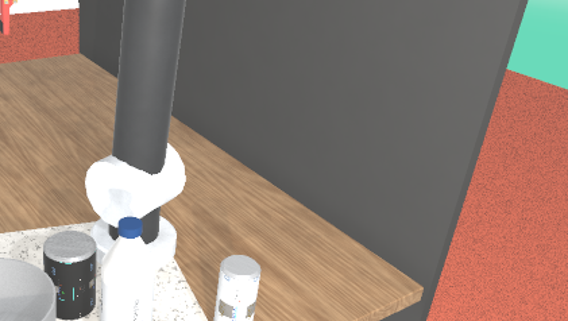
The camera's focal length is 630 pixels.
(1) the depth at the bottle at pixel [127, 294], in millimetres?
Solution: 772 mm
(2) Please verify whether the lens is less than 500 mm from the can at pixel [235, 304].
Solution: No
(3) What distance separates the bottle at pixel [127, 294] from the can at pixel [235, 304], in millimetres?
Solution: 144 mm
(4) Which has the larger depth value, point [108, 265] or point [390, 306]?
Solution: Point [390, 306]
(5) Next, the distance between point [231, 28] and point [382, 84]. Measure in millimetres.
Solution: 397 mm
(6) distance from camera to point [73, 171], in millimetres?
Solution: 1245 mm
(7) distance from camera to point [151, 212], in millimetres?
Solution: 986 mm
